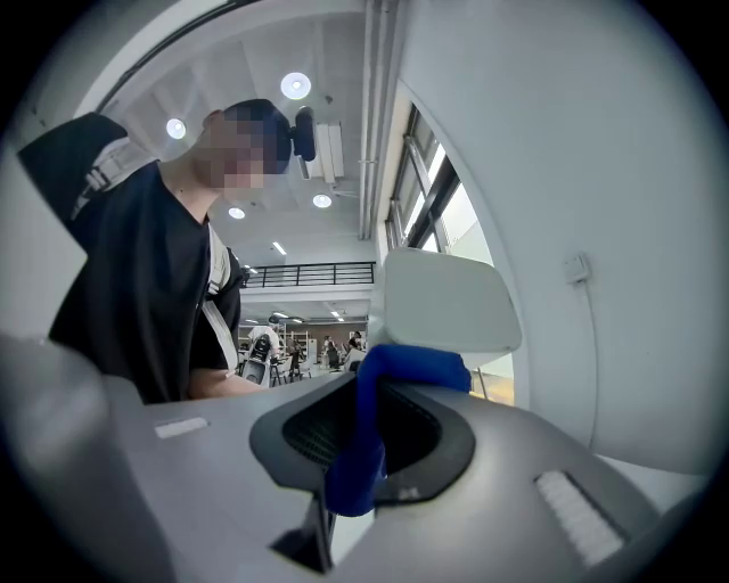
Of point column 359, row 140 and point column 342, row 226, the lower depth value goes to point column 359, row 140.
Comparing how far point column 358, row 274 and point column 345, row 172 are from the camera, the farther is point column 358, row 274.
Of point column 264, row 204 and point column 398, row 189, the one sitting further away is point column 264, row 204.
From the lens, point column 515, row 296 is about sixty-two centimetres away.
